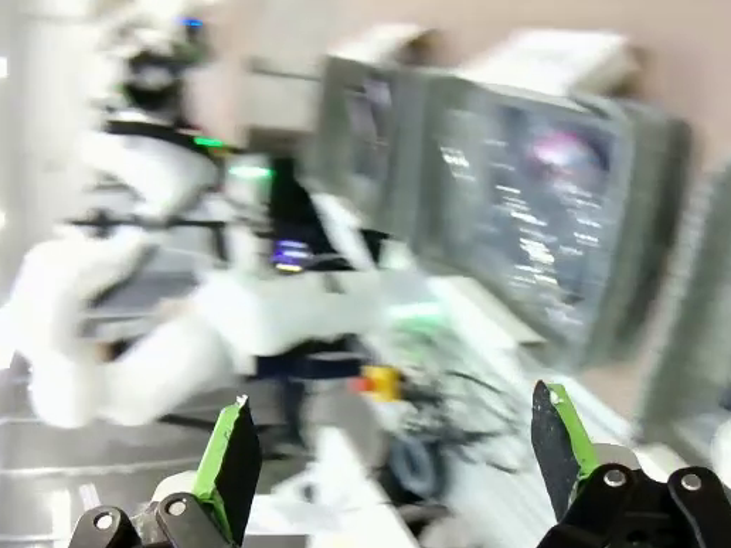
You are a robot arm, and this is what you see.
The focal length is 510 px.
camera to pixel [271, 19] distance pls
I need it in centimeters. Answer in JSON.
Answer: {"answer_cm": 245.4}
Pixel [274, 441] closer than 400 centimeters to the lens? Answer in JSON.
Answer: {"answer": true}
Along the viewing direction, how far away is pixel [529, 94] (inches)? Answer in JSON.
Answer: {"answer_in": 16.4}
